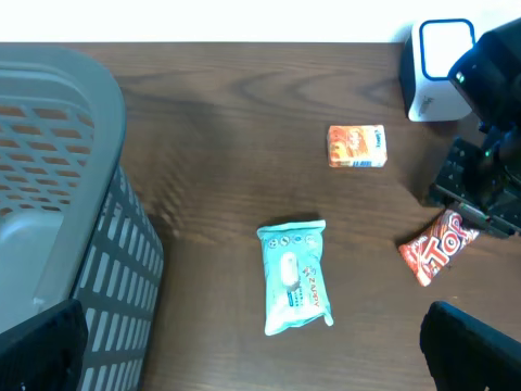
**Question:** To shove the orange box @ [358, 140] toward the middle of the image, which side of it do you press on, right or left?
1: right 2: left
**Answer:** 1

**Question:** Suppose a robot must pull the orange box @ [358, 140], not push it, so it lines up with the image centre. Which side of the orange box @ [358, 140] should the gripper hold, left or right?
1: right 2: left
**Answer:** 2

